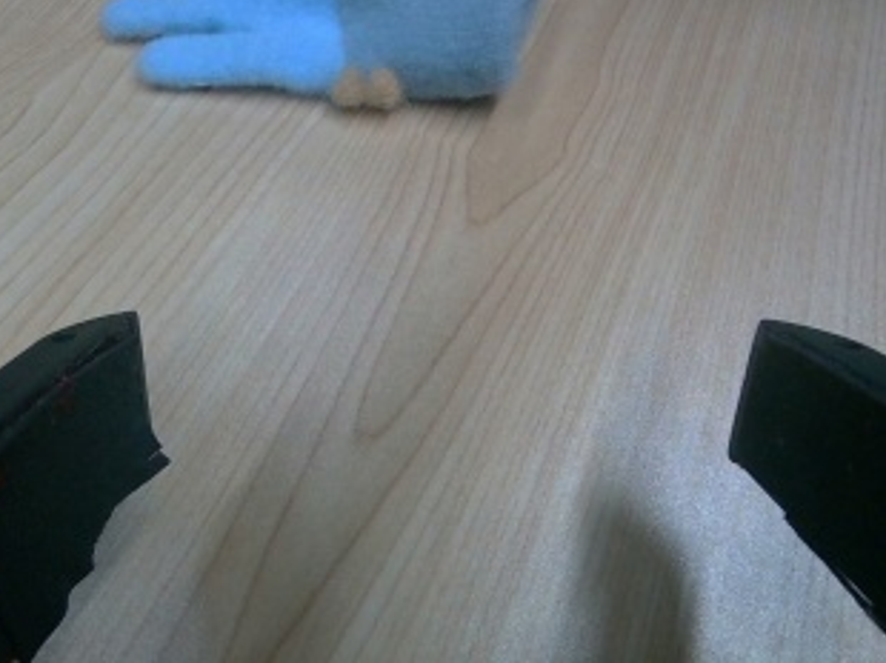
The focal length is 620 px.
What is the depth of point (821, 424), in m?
0.07
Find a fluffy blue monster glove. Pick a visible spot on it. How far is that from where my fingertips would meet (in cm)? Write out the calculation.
Where the fingertips would meet: pixel (435, 361), depth ~ 11.4 cm
Fluffy blue monster glove: pixel (372, 41), depth ~ 16.4 cm
Ahead = object depth - fingertip depth = 16.4 - 11.4 = 5.0 cm
Right of the fingertips ~ -1.2 cm
Down from the fingertips ~ -8.1 cm
Distance = sqrt(ahead**2 + right**2 + down**2) = sqrt(5.0**2 + (-1.2)**2 + (-8.1)**2) = 9.6 cm
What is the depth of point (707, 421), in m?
0.12
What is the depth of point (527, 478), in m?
0.11
